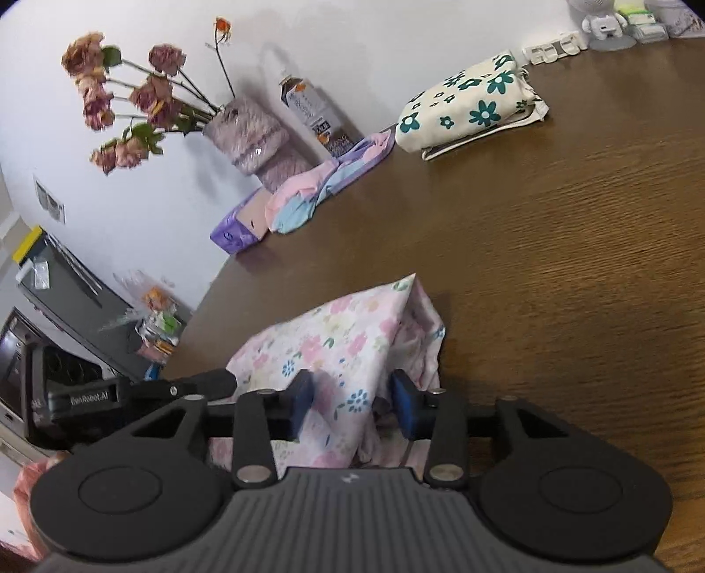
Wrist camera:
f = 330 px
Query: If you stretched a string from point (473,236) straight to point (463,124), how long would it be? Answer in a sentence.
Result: The 3D distance between point (473,236) and point (463,124) comes to 156 millimetres.
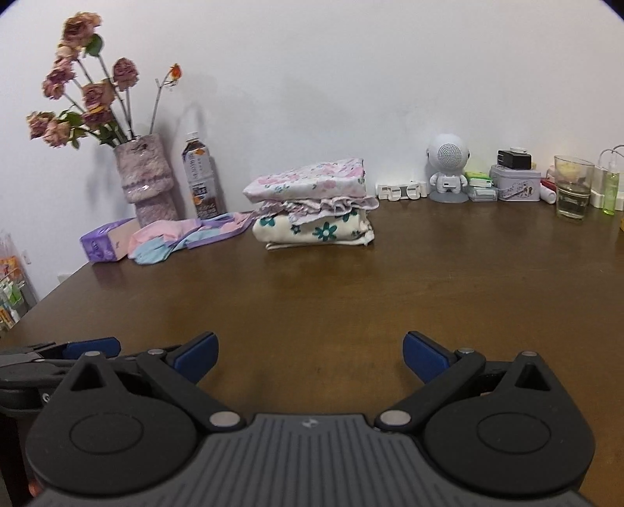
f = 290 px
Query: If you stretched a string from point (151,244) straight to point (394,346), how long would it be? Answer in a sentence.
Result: The 3D distance between point (151,244) and point (394,346) comes to 488 millimetres.
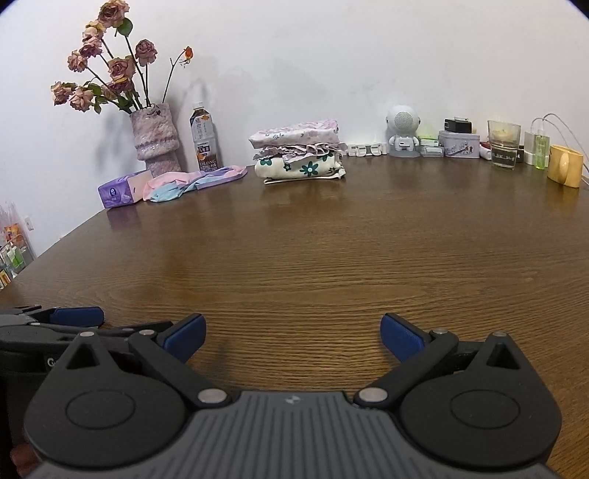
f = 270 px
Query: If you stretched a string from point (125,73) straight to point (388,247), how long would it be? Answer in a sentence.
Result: The 3D distance between point (125,73) and point (388,247) comes to 720 millimetres.
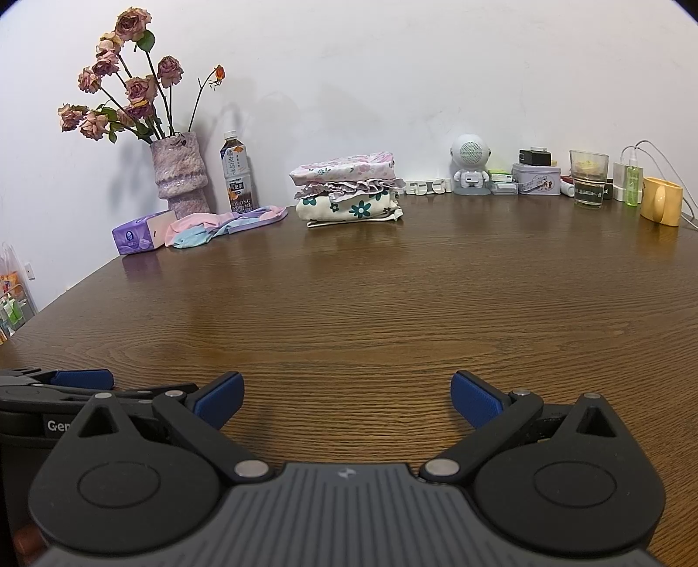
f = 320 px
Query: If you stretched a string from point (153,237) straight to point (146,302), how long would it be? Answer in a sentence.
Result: The 3D distance between point (153,237) and point (146,302) comes to 313 millimetres.
